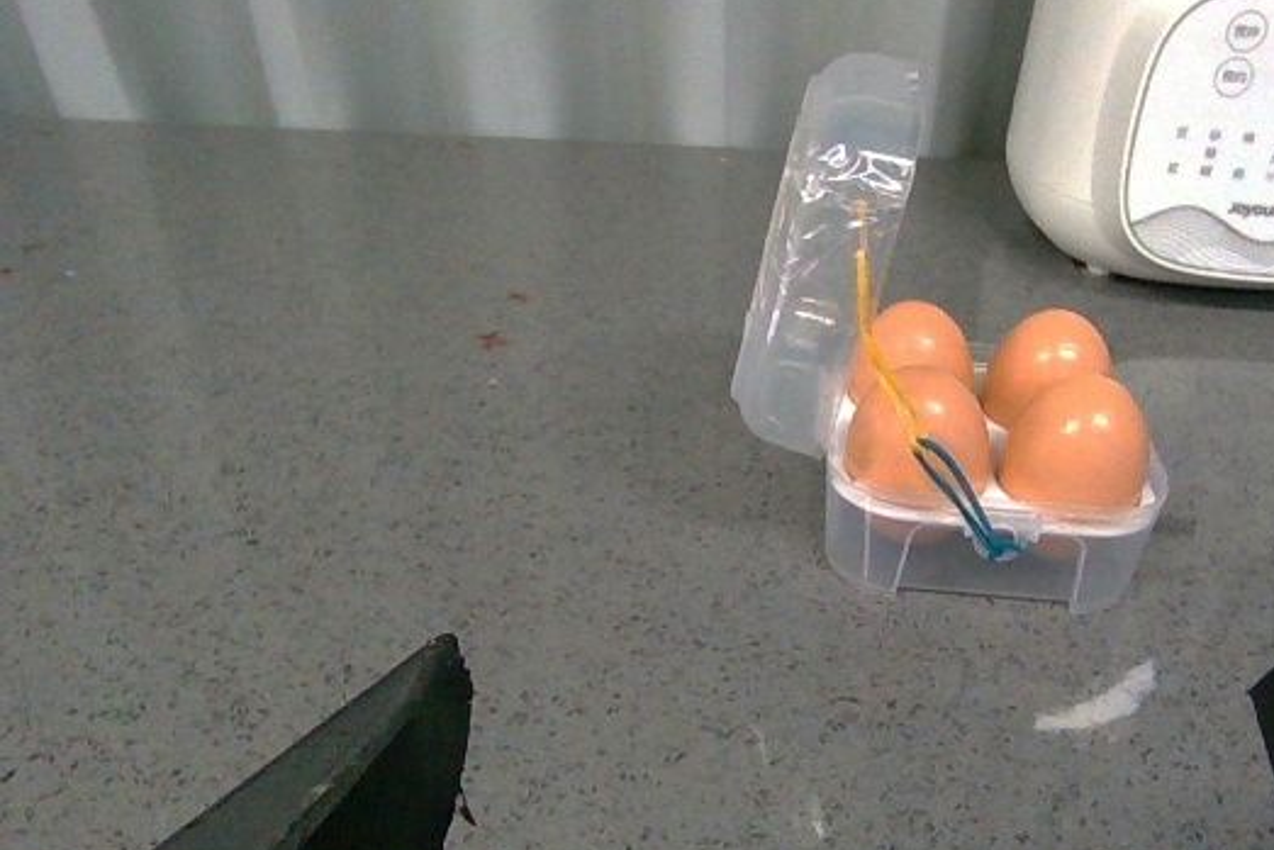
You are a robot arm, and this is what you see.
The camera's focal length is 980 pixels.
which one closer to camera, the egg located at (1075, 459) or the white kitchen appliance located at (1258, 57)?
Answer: the egg
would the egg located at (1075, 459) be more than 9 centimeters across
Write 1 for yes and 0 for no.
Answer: 0
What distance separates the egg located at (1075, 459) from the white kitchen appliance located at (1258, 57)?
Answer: 26.1 centimeters
